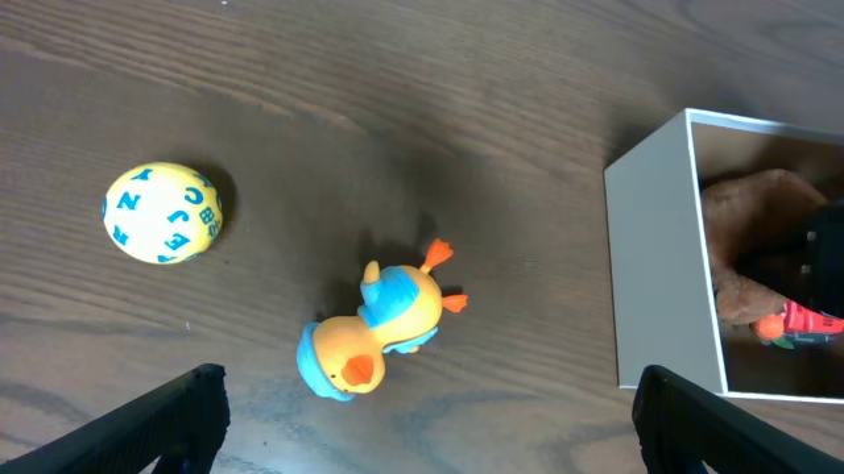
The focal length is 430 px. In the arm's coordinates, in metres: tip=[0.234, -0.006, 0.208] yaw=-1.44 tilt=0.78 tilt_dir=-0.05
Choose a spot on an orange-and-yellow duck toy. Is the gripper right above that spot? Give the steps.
Orange-and-yellow duck toy: pixel (344, 344)
Going straight down, the gripper lands at: (372, 379)
Gap right in the image ≈ -0.017 m
Gap up in the image ≈ 0.020 m
Image right, in the arm's axes = (cos(yaw), sin(yaw)) = (cos(-1.44), sin(-1.44)) = (0.130, -0.991)
Image up, in the arm's axes = (-sin(yaw), cos(yaw)) = (0.991, 0.130)
Move = gap right × image right + gap up × image up = -0.017 × (0.130, -0.991) + 0.020 × (0.991, 0.130) = (0.018, 0.019) m
New position = tip + move = (0.234, -0.006) + (0.018, 0.019) = (0.252, 0.013) m
Distance to move = √(0.018² + 0.019²) = 0.026 m
Lined up (within 0.02 m)? 0.026 ≥ 0.02, so no
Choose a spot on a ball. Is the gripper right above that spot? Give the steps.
Ball: pixel (162, 215)
Going straight down, the gripper lands at: (372, 379)
Gap right in the image ≈ -0.128 m
Gap up in the image ≈ 0.091 m
Image right, in the arm's axes = (cos(yaw), sin(yaw)) = (cos(-1.44), sin(-1.44)) = (0.130, -0.991)
Image up, in the arm's axes = (-sin(yaw), cos(yaw)) = (0.991, 0.130)
Move = gap right × image right + gap up × image up = -0.128 × (0.130, -0.991) + 0.091 × (0.991, 0.130) = (0.074, 0.139) m
New position = tip + move = (0.234, -0.006) + (0.074, 0.139) = (0.308, 0.133) m
Distance to move = √(0.074² + 0.139²) = 0.157 m
Lined up (within 0.02 m)? 0.157 ≥ 0.02, so no
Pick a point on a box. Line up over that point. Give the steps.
Box: pixel (710, 145)
Going straight down, the gripper lands at: (372, 379)
Gap right in the image ≈ 0.245 m
Gap up in the image ≈ 0.171 m
Image right, in the arm's axes = (cos(yaw), sin(yaw)) = (cos(-1.44), sin(-1.44)) = (0.130, -0.991)
Image up, in the arm's axes = (-sin(yaw), cos(yaw)) = (0.991, 0.130)
Move = gap right × image right + gap up × image up = 0.245 × (0.130, -0.991) + 0.171 × (0.991, 0.130) = (0.201, -0.221) m
New position = tip + move = (0.234, -0.006) + (0.201, -0.221) = (0.435, -0.227) m
Distance to move = √(0.201² + (-0.221)²) = 0.299 m
Lined up before moving (within 0.02 m)? 0.299 ≥ 0.02, so no
